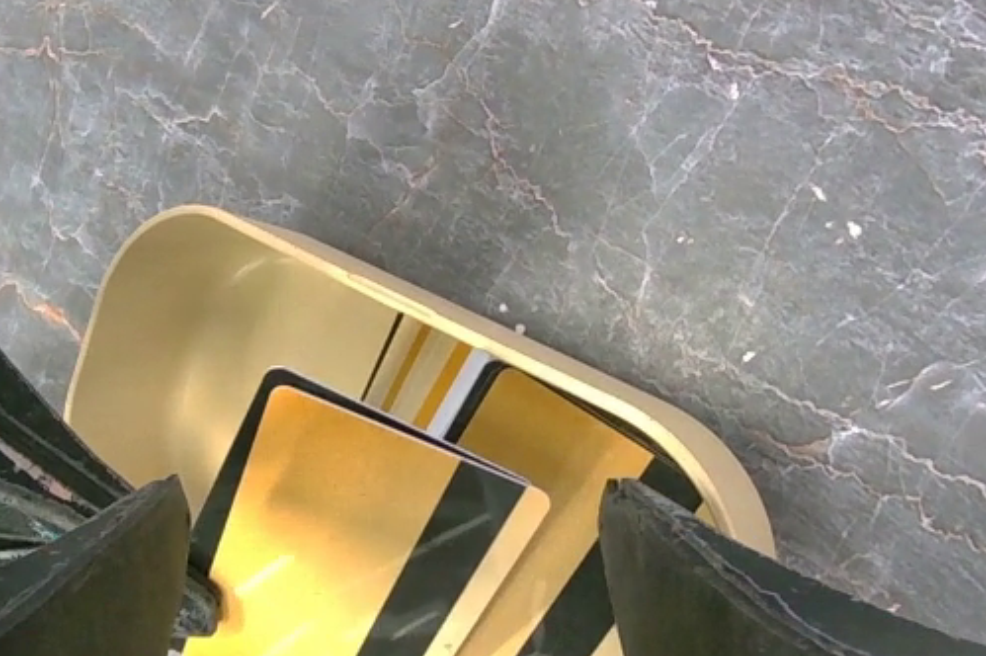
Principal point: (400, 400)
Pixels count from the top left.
[request] Give the 3D coordinates of the gold card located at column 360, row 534 relative to the camera origin, in metres, with the axis convention x forward, y right, z up.
[reply] (0.165, -0.008, -0.026)
